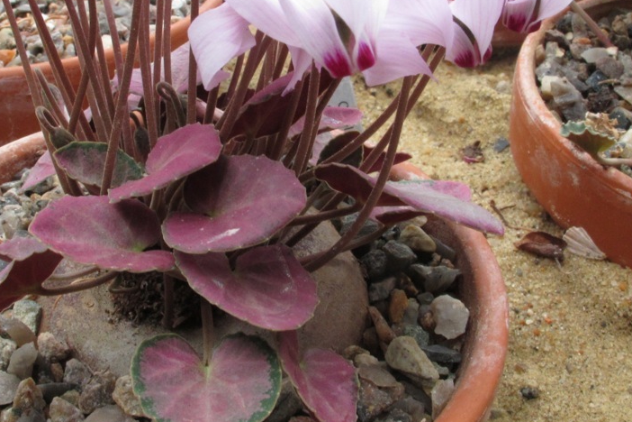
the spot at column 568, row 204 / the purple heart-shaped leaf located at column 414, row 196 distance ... 21 centimeters.
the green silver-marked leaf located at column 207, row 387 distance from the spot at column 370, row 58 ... 11 centimeters.
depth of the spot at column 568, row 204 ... 63 centimeters.
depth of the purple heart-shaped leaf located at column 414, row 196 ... 44 centimeters.
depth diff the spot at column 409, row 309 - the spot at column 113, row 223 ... 9 centimeters.
